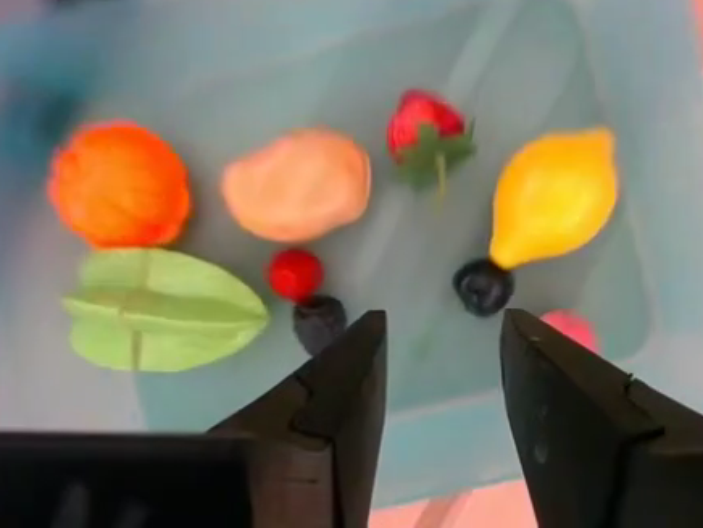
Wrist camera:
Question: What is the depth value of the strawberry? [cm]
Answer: 19.5 cm.

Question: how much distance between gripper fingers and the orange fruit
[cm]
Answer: 15.2 cm.

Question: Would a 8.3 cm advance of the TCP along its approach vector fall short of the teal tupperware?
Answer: Yes.

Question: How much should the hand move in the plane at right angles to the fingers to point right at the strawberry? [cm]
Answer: Left 0.0 cm / up 2.9 cm.

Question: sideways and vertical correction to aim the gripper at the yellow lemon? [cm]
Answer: Right 4.3 cm / up 0.8 cm.

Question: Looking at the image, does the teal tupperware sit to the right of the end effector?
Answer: Yes.

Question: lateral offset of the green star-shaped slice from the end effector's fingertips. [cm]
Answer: Left 9.9 cm.

